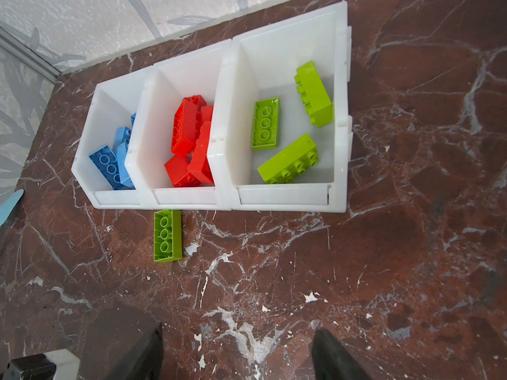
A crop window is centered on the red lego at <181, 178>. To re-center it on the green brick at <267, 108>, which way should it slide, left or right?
right
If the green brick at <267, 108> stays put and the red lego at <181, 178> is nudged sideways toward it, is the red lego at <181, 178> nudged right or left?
right
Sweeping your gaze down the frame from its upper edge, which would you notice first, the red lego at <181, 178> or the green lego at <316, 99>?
the green lego
